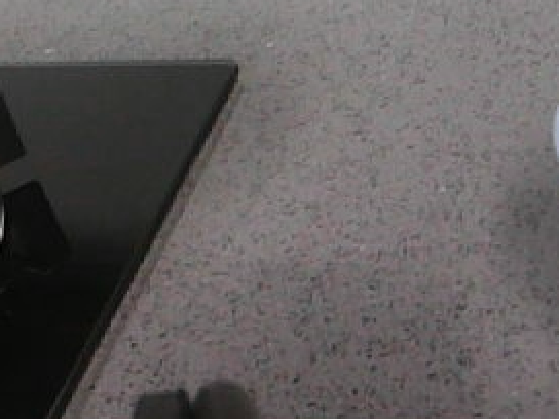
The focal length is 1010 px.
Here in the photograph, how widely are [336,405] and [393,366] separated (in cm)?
2.4

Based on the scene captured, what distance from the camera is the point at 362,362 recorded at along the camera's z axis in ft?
1.154

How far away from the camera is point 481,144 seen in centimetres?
43.0

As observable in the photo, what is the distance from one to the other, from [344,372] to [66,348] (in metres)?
0.104

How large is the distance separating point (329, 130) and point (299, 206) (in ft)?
0.167

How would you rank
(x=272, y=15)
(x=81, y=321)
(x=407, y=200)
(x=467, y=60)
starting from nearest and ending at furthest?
(x=81, y=321) < (x=407, y=200) < (x=467, y=60) < (x=272, y=15)

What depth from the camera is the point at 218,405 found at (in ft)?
0.355

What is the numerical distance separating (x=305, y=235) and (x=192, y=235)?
4.8 centimetres

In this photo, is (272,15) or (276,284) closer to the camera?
(276,284)

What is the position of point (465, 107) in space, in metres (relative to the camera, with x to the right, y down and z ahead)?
(0.081, -0.045, 0.451)

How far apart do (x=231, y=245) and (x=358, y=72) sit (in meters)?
0.122

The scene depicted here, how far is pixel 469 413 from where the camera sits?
1.076 feet

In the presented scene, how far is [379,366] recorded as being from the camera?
349mm

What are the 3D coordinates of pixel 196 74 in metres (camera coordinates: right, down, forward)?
(-0.041, -0.066, 0.494)

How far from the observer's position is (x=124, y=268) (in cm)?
39.9

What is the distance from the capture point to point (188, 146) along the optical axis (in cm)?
45.3

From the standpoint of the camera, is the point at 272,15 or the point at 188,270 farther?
the point at 272,15

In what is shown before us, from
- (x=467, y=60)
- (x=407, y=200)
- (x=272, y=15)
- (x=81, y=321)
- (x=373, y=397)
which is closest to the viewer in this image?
(x=373, y=397)

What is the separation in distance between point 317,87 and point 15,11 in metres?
0.218

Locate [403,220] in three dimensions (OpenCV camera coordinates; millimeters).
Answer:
(48, 4, 402)

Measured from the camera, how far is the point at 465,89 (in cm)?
45.9

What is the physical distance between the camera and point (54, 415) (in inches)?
13.83

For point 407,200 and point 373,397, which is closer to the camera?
point 373,397
